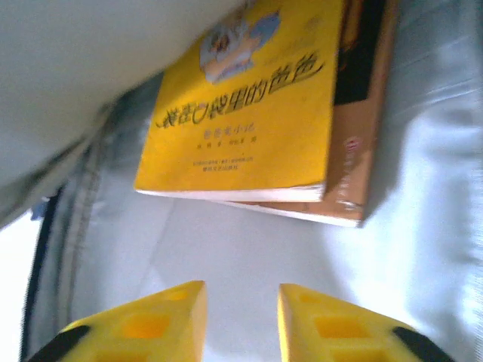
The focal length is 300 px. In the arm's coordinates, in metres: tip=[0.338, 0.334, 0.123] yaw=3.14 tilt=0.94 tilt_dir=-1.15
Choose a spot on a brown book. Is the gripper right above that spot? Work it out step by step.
Brown book: at (341, 200)
Spot straight below the gripper: (305, 301)
Error right in the image ≈ 0.023 m
Error up in the image ≈ 0.047 m
Image right, in the arm's axes = (cos(yaw), sin(yaw)) = (cos(3.14), sin(3.14)) = (-1.000, 0.002)
Image up, in the arm's axes = (-sin(yaw), cos(yaw)) = (-0.002, -1.000)
Move = error right · image right + error up · image up = 0.023 · (-1.000, 0.002) + 0.047 · (-0.002, -1.000) = (-0.023, -0.047) m
Target = tip + move = (0.338, 0.334) + (-0.023, -0.047) = (0.315, 0.287) m
Distance to move = √((-0.023)² + (-0.047)²) = 0.052 m
Lined up (within 0.02 m)? 0.052 ≥ 0.02, so no
